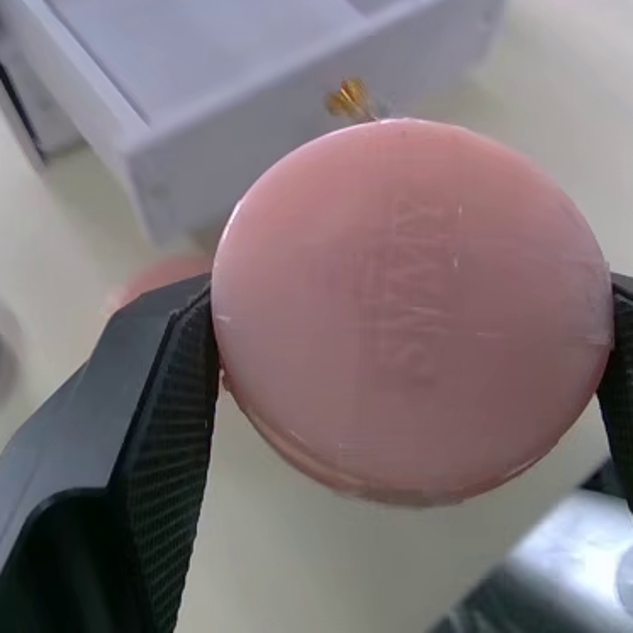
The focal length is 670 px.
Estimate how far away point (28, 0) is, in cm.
18.9
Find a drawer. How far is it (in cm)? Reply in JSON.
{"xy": [192, 5], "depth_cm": 24.3}
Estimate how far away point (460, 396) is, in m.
0.078
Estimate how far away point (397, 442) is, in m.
0.076
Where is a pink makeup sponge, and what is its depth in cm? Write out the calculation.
Location: (414, 289)
Endpoints: (257, 184), (561, 437)
Apparent span = √((561 - 257)² + (437 - 184)²) = 396 px
True span ≈ 4.9 cm
Distance from the camera = focal length · true span / apparent span = 670 · 4.9 / 396 = 8.3 cm
